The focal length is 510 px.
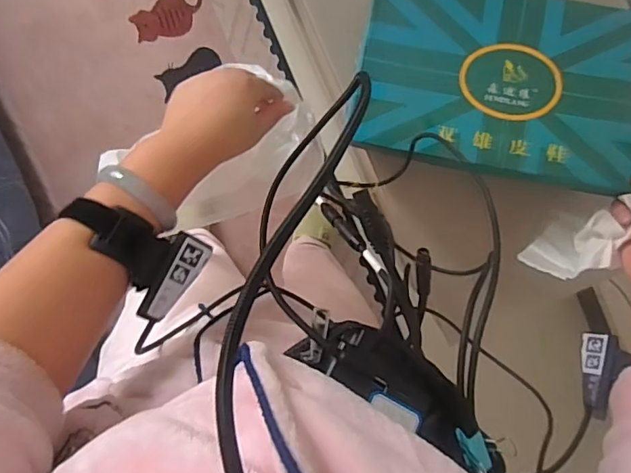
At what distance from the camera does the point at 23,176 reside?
1261 mm

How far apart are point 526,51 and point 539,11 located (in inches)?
1.95

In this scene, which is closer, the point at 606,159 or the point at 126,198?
the point at 126,198

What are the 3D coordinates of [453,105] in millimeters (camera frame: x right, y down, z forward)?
(150, -143, 539)

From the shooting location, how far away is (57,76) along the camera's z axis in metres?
1.257

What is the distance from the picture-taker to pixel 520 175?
54.0 cm

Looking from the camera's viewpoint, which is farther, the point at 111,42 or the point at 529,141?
the point at 111,42

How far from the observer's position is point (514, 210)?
0.806 m

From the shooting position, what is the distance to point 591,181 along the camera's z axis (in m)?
0.528

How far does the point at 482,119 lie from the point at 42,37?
1164 mm

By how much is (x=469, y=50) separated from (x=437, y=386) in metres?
0.361

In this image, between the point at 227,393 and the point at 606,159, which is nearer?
the point at 227,393

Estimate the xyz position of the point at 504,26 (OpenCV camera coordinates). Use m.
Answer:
(0.207, -0.230, 0.530)

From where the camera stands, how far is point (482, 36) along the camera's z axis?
1.748ft

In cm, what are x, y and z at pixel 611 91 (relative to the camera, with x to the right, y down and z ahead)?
(31.6, -15.5, 52.5)

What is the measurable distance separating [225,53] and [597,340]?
107.1 centimetres

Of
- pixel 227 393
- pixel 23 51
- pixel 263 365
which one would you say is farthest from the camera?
pixel 23 51

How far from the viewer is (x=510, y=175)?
54.3 cm

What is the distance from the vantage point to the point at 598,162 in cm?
52.4

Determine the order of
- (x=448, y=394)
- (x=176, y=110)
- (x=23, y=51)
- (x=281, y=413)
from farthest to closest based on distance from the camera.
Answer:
(x=23, y=51)
(x=176, y=110)
(x=448, y=394)
(x=281, y=413)

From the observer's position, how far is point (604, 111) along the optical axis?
20.69 inches

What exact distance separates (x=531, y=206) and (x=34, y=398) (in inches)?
27.86

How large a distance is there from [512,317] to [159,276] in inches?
23.84
